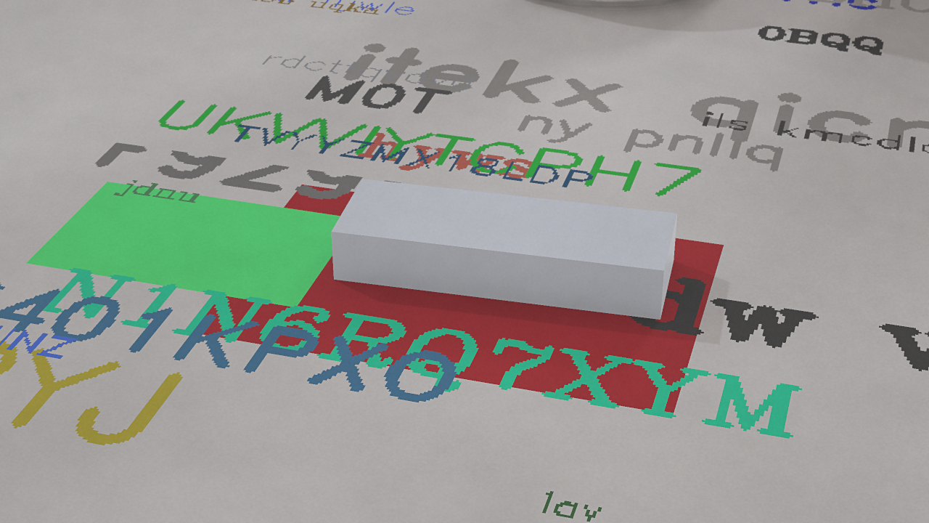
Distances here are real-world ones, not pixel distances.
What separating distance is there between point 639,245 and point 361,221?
7.4 cm

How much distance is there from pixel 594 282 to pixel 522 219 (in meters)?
0.029

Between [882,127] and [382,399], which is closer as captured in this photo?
[382,399]

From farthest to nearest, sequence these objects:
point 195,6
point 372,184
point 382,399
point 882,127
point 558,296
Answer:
point 195,6
point 882,127
point 372,184
point 558,296
point 382,399

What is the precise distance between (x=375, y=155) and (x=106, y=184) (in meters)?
0.080

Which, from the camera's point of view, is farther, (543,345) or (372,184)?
(372,184)

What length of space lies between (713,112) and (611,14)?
0.084 meters

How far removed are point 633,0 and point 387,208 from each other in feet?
0.616

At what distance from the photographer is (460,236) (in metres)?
0.412

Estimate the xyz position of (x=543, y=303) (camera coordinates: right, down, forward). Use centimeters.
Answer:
(2.0, 1.1, 41.1)

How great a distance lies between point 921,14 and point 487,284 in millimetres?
245

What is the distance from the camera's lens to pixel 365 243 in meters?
0.414

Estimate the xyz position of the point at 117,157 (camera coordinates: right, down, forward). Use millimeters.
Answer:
(-105, -31, 481)

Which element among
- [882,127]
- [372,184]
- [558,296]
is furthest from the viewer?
[882,127]

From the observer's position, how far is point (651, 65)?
536 millimetres

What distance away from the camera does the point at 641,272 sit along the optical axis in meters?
0.399

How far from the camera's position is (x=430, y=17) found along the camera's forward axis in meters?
0.572

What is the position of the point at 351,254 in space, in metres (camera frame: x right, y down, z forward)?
(-0.030, -0.002, 0.417)

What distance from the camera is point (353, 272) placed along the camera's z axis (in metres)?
0.420

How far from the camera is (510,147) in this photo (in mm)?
486

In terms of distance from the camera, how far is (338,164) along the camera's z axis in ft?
1.565

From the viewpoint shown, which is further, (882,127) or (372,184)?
(882,127)

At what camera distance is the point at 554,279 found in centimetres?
40.6
